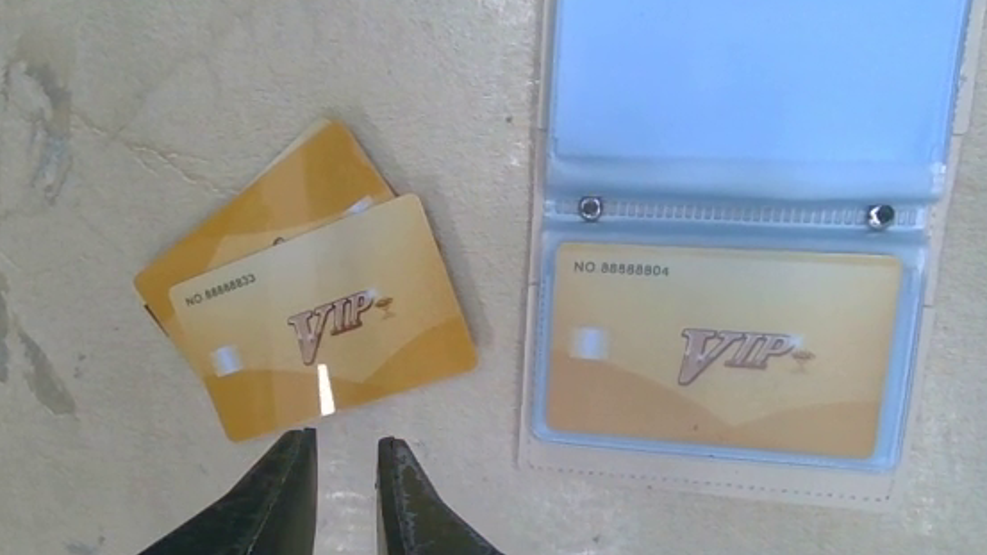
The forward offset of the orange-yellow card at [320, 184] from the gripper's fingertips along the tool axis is 0.098 m.
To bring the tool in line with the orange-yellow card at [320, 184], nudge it left.
